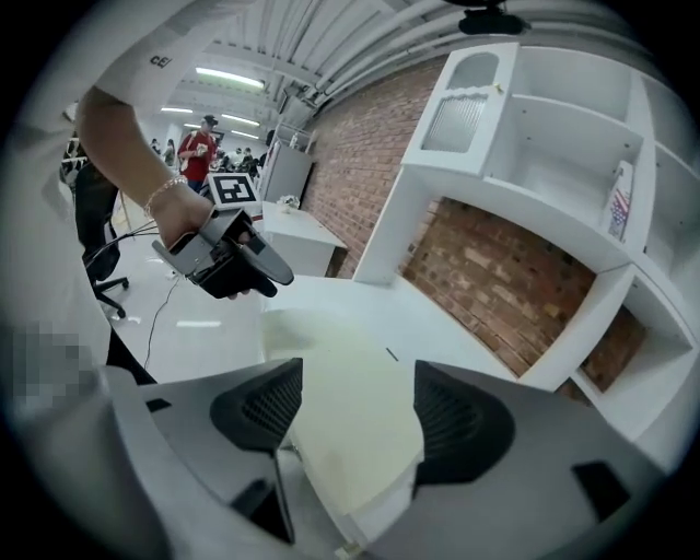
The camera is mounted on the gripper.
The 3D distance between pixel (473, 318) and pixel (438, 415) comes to 67.2 cm.
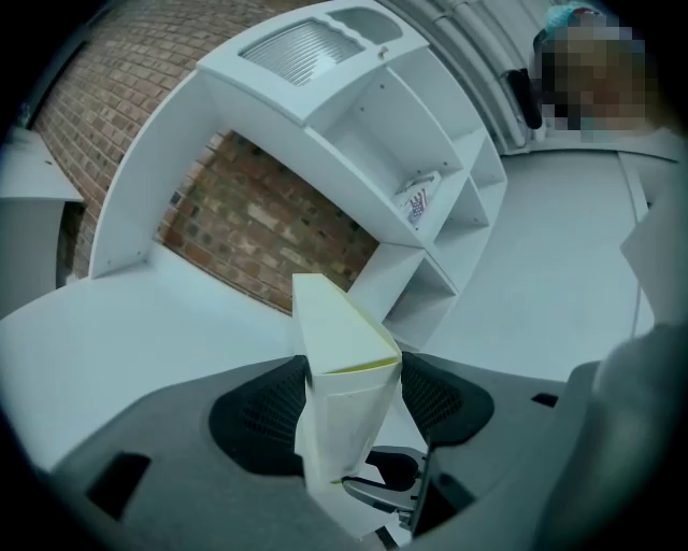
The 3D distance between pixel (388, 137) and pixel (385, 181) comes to 16.4 cm.
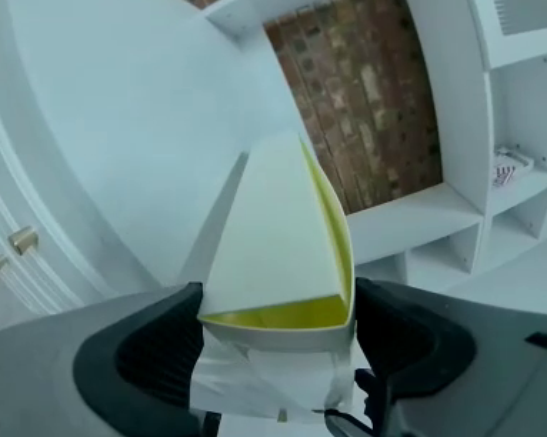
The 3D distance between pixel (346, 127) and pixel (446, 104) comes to 31.6 cm.
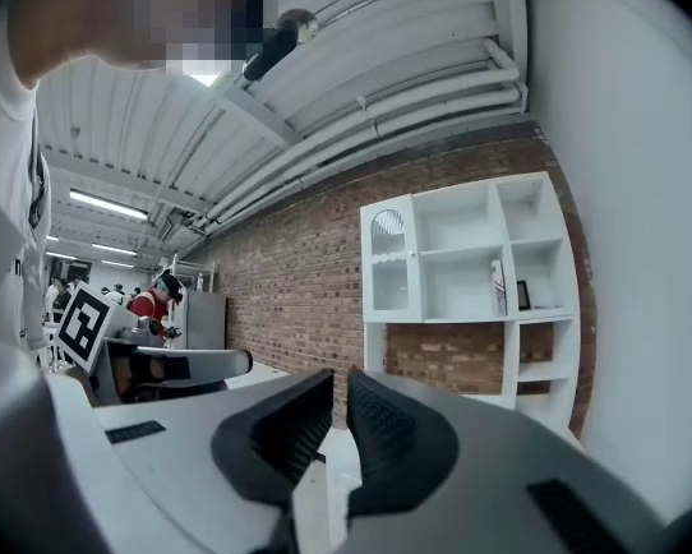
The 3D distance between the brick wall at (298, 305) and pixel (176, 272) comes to 197.2 cm.
